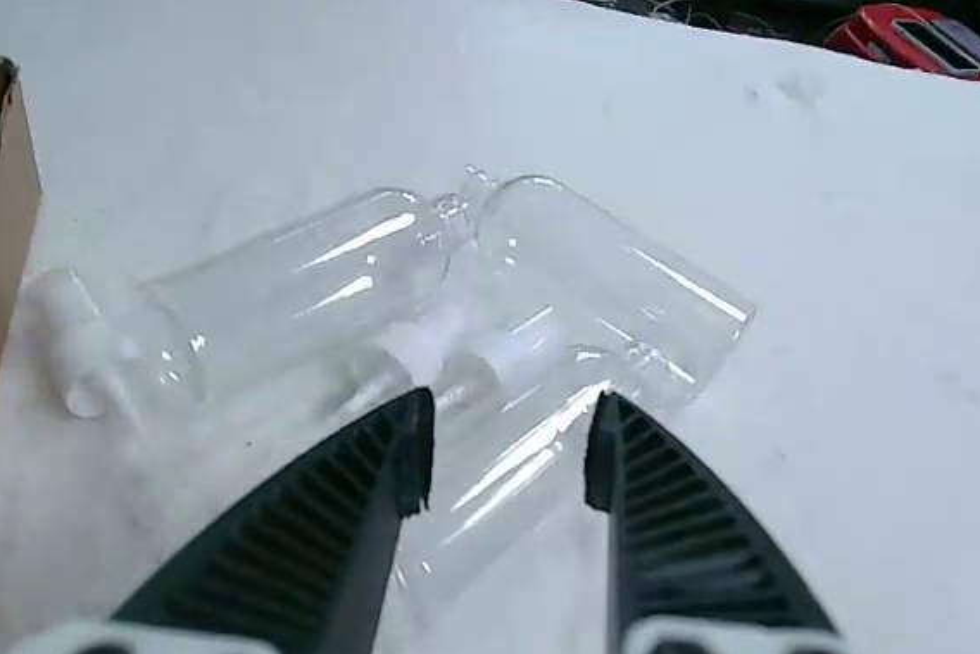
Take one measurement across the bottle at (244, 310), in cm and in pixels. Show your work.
Real size ≈ 13.5 cm
Edges: (49, 359), (447, 260)
Size in the image = √((447 - 49)² + (359 - 260)²) = 410 px
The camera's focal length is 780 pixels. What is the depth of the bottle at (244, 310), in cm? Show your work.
Depth = focal length · real size / size in the image = 780 · 13.5 / 410 = 25.7 cm
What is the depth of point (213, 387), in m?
0.234
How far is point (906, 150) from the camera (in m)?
0.434
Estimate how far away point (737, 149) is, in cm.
39.4
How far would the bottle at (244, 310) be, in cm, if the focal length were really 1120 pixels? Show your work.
Depth = focal length · real size / size in the image = 1120 · 13.5 / 410 = 36.9 cm
